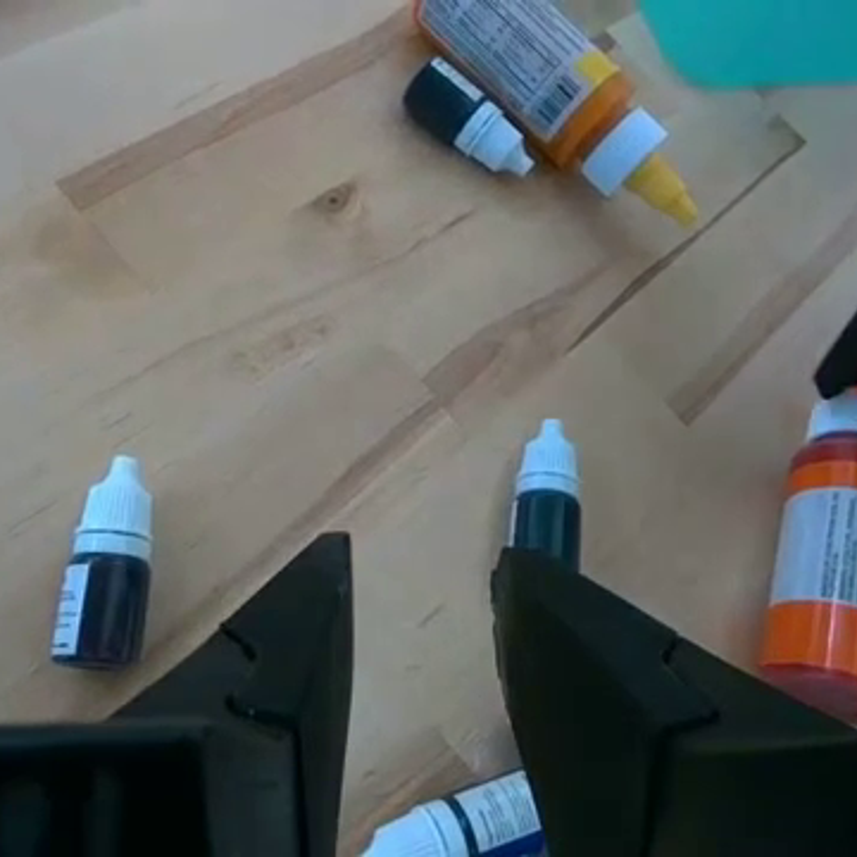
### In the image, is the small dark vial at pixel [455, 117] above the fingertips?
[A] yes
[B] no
[A]

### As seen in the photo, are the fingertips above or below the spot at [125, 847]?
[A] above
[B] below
[A]

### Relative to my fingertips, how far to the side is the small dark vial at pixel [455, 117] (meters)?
Right: 0.020 meters.

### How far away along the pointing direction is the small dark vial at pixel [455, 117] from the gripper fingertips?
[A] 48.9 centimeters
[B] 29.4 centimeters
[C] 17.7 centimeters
[C]

